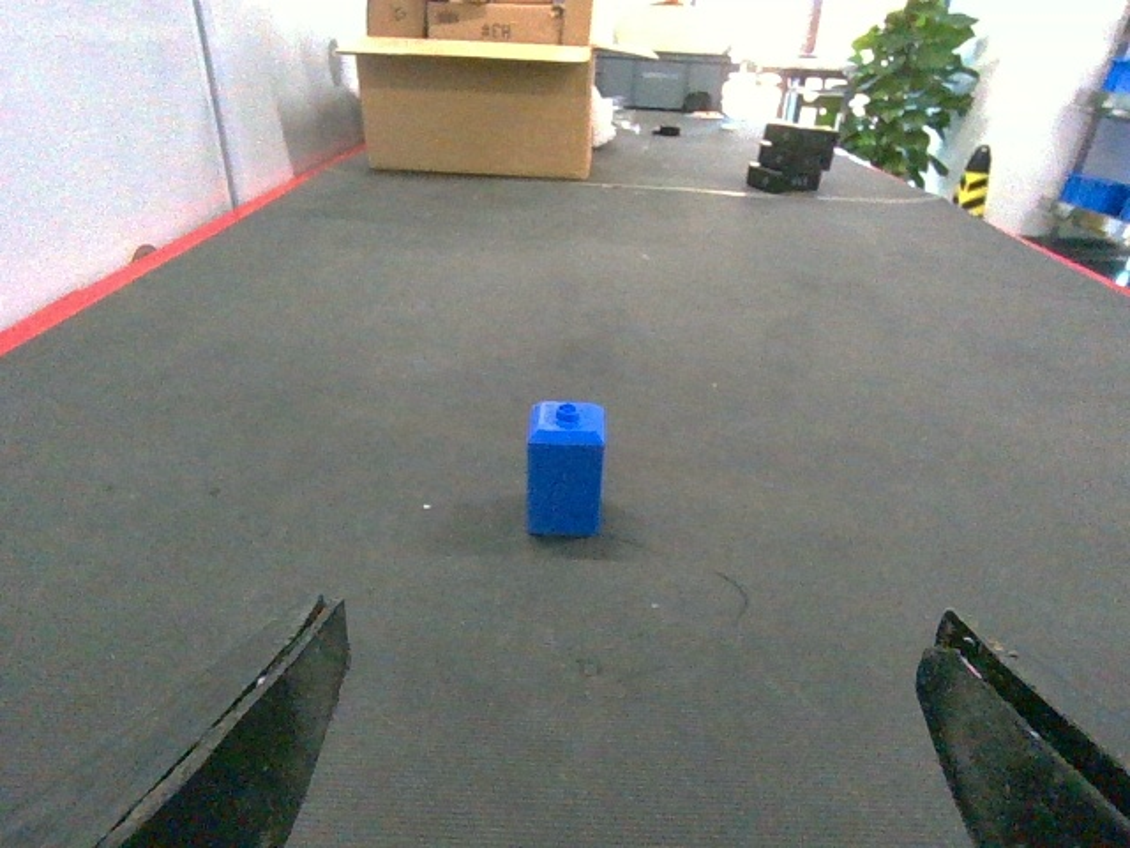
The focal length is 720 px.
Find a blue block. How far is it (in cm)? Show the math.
Position in the image: (567, 431)
Edges: (564, 534), (567, 401)
Apparent span = sqrt((567 - 564)^2 + (534 - 401)^2) = 133 px
True span: about 8.3 cm
Depth = focal length * true span / apparent span = 720 * 8.3 / 133 = 44.9 cm
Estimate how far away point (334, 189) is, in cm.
134.0
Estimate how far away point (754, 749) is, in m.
0.32
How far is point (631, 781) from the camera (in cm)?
30.9
